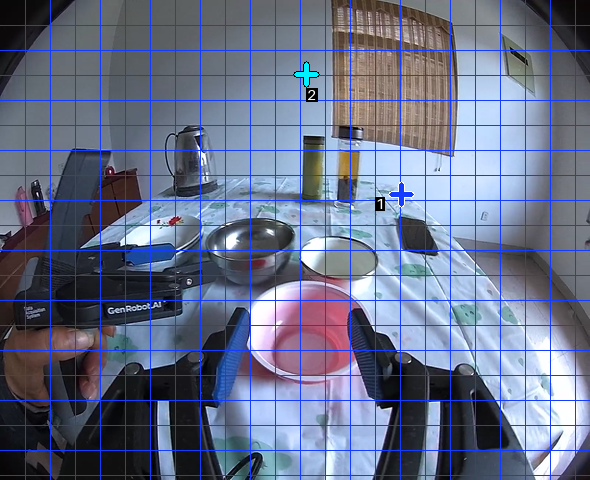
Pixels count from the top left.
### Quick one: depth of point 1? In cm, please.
around 73.1 centimetres

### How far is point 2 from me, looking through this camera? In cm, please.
around 142.6 centimetres

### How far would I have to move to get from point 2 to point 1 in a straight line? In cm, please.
around 147.1 centimetres

